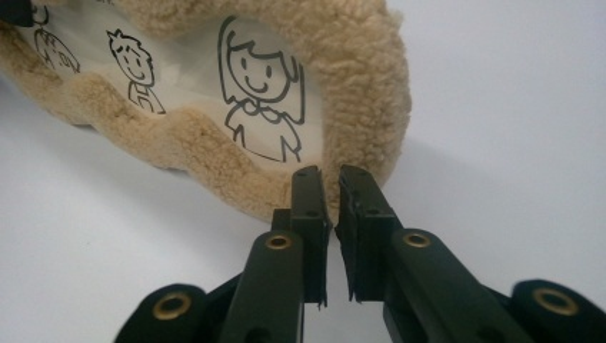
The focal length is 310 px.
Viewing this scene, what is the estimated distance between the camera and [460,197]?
177mm

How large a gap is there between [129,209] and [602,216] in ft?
0.870

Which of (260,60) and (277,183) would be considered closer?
(260,60)

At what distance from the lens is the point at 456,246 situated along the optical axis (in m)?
0.161

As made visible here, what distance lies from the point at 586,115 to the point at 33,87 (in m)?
0.387

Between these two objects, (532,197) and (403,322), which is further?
(532,197)

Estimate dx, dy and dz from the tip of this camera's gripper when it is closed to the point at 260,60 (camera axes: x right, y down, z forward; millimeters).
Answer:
(-25, -49, 6)

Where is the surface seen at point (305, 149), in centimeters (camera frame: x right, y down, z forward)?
(0.1, -1.0, 14.0)

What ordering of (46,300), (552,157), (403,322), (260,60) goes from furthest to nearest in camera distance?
1. (552,157)
2. (46,300)
3. (260,60)
4. (403,322)

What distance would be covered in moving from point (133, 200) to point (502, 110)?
24.9 centimetres

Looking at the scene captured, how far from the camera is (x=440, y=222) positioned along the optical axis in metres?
0.169

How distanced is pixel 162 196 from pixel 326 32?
14.9cm

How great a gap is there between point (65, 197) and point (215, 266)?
112mm

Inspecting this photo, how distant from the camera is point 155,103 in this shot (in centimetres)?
18.3

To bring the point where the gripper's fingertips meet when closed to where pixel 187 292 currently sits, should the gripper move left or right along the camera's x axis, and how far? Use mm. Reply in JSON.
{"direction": "left", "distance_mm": 31}

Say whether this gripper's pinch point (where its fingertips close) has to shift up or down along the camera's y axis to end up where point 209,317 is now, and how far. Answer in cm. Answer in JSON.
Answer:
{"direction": "down", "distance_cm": 2.1}

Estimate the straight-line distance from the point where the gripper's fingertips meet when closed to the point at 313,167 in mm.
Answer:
10

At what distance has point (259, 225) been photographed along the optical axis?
6.86 inches

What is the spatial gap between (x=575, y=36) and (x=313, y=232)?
30.9cm

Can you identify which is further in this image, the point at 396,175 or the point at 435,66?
the point at 435,66

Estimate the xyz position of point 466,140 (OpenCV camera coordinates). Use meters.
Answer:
(0.106, -0.020, 0.200)

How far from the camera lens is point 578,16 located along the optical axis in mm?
268

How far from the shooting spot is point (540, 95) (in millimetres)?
219

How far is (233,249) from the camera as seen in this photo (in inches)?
6.58

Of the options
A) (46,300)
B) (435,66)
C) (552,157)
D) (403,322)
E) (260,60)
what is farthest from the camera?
(435,66)

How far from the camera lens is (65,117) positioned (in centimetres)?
22.6

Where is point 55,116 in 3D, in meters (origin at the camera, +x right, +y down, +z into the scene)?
(-0.188, -0.042, 0.234)
